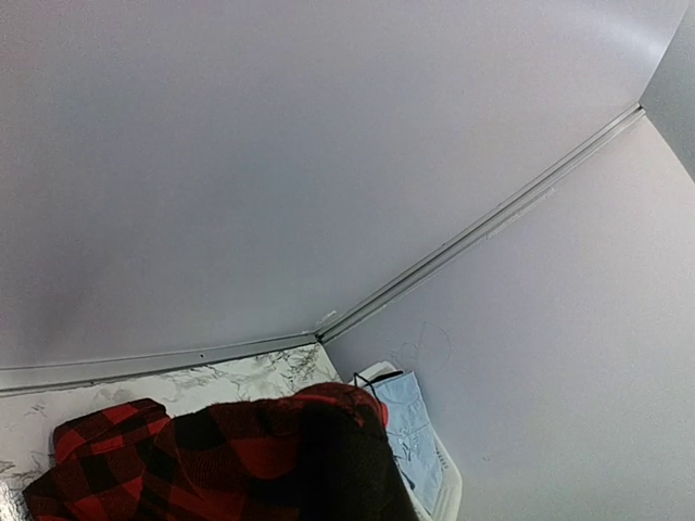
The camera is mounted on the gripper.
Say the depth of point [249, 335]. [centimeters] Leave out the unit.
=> 59.4
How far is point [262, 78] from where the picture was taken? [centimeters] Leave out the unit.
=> 18.7
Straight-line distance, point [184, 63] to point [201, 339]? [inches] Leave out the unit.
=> 16.4
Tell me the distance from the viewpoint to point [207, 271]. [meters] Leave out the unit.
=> 0.342
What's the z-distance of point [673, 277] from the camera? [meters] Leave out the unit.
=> 0.582
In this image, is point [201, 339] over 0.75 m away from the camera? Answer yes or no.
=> no
